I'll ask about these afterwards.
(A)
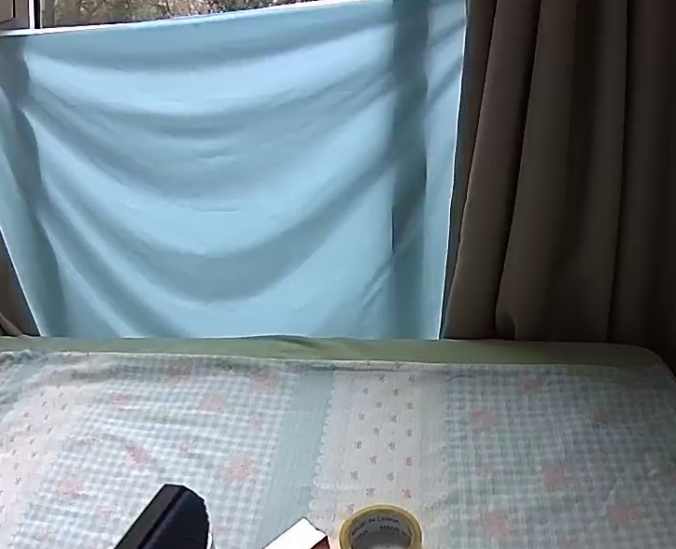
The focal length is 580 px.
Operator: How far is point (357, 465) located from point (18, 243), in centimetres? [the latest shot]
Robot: 111.5 cm
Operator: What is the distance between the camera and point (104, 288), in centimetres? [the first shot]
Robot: 136.9 cm
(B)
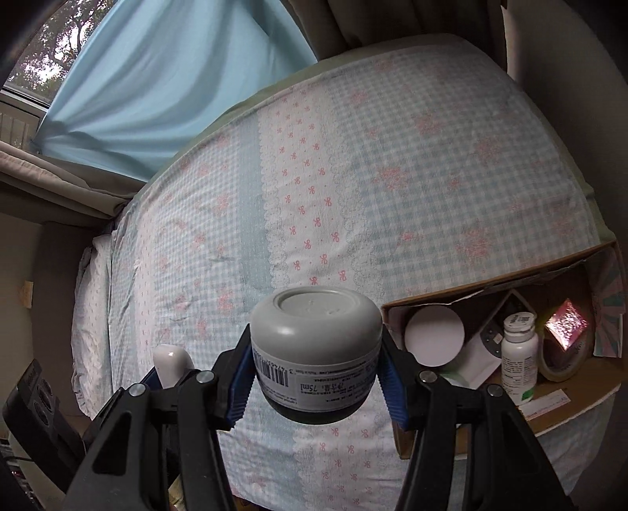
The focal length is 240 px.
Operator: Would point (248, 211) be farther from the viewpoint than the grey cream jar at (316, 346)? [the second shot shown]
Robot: Yes
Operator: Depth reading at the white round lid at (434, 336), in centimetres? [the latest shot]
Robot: 23.3 cm
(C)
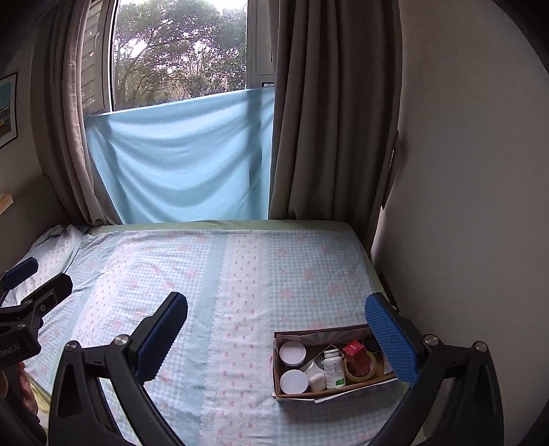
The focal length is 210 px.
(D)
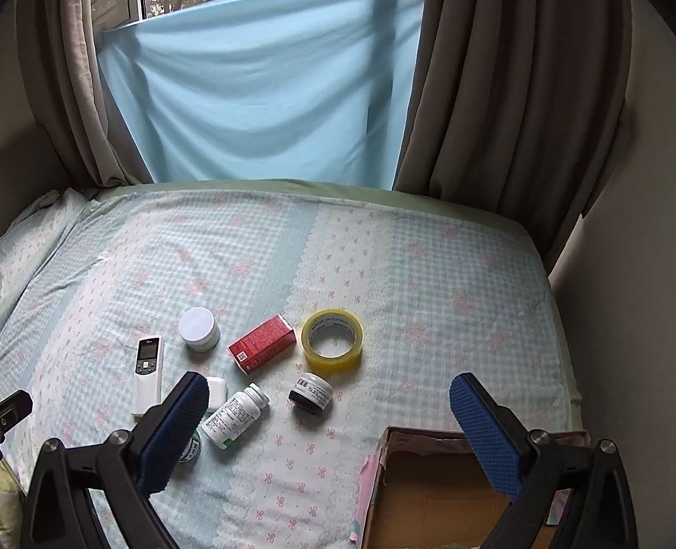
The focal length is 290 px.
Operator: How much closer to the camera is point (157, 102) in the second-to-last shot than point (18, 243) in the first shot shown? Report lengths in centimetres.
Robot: 49.3 cm
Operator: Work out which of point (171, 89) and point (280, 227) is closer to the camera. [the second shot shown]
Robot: Point (280, 227)
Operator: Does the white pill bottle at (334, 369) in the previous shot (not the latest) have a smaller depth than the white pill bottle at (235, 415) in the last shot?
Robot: No
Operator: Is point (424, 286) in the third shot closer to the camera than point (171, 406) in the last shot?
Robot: No
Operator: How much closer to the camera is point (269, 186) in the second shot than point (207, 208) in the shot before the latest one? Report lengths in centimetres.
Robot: 79.2 cm
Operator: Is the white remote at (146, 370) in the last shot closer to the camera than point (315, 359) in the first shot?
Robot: Yes
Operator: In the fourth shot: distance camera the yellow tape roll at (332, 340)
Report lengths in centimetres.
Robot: 47.2 cm
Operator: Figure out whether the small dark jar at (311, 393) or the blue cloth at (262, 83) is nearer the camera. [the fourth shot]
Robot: The small dark jar
